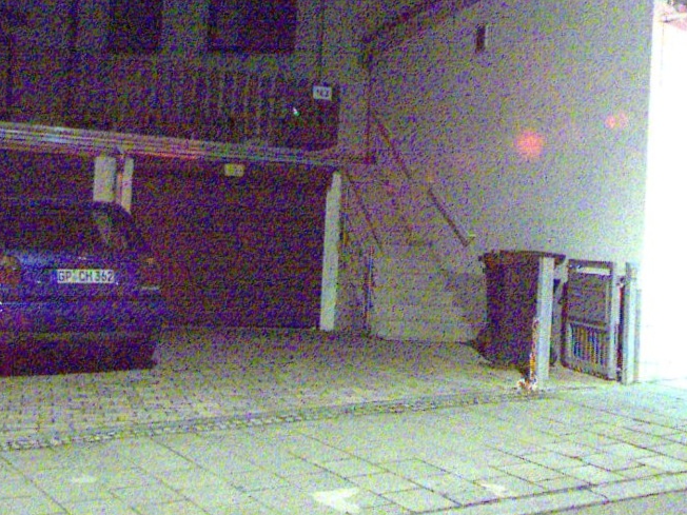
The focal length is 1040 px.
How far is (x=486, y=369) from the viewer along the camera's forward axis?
9028mm

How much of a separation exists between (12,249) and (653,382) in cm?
523

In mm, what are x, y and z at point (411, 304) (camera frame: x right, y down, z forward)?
(808, 537, 12573)

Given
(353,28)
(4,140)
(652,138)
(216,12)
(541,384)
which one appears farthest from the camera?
(216,12)

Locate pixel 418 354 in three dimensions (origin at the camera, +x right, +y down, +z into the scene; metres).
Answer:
(0.70, 0.87, 9.81)

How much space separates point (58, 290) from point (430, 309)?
18.7 feet

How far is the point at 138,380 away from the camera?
7.99 metres

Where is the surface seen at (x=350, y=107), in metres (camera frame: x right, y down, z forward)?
(0.11, -2.43, 17.44)

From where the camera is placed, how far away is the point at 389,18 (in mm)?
15175

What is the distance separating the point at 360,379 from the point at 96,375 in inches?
82.2

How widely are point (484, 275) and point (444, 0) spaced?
15.9ft

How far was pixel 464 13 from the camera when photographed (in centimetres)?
1286

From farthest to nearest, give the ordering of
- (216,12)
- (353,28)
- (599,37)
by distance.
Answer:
(216,12)
(353,28)
(599,37)

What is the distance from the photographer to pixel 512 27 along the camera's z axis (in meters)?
11.5

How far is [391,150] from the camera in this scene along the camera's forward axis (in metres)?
15.4

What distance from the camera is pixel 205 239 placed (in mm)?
13271

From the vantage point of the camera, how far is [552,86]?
10.6m

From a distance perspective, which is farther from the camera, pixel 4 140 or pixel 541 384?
pixel 4 140

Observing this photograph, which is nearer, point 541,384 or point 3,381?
point 3,381

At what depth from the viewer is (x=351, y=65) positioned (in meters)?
17.4

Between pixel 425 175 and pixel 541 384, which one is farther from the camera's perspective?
pixel 425 175

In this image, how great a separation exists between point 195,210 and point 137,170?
0.88 m

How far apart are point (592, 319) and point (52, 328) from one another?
461cm
